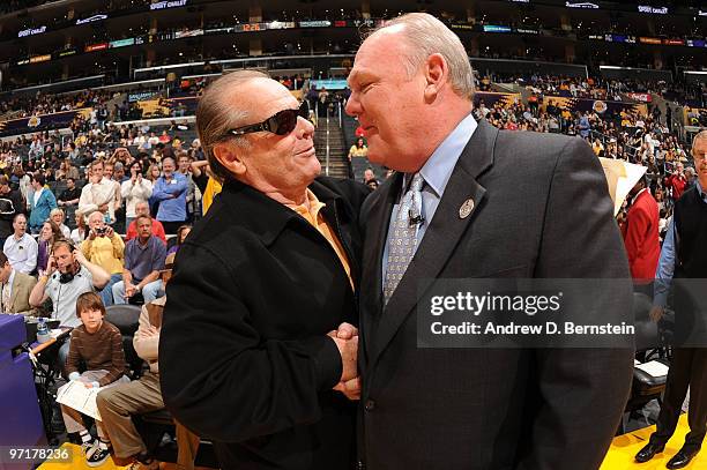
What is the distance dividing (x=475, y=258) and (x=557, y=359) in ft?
0.83

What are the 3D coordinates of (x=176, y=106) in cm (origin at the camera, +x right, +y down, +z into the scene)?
(-735, -531, 2216)

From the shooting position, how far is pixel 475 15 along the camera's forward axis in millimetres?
33062

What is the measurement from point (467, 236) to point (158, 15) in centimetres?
3658

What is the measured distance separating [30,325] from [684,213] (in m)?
4.80

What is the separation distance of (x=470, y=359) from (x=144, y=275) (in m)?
5.21

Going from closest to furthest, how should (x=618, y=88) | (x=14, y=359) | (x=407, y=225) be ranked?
1. (x=407, y=225)
2. (x=14, y=359)
3. (x=618, y=88)

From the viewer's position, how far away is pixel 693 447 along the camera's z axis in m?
3.27

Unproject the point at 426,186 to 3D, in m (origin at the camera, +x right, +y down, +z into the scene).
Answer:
(0.17, -0.11, 1.23)

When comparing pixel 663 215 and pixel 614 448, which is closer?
pixel 614 448

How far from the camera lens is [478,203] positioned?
109cm

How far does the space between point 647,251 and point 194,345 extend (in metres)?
4.23

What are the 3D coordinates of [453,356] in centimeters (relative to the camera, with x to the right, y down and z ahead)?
(21, 25, 112)

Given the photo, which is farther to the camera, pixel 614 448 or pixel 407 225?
pixel 614 448

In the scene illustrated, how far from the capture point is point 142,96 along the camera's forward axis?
25875 mm

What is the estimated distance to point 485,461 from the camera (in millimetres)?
1130

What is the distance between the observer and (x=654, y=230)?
4.38m

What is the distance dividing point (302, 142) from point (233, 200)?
0.26 meters

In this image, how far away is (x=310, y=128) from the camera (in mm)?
1567

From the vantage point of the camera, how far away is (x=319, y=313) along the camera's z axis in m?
1.39

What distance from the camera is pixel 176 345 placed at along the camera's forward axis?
1.23m

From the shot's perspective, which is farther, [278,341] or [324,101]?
[324,101]

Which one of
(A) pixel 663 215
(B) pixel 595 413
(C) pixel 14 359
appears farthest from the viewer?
(A) pixel 663 215
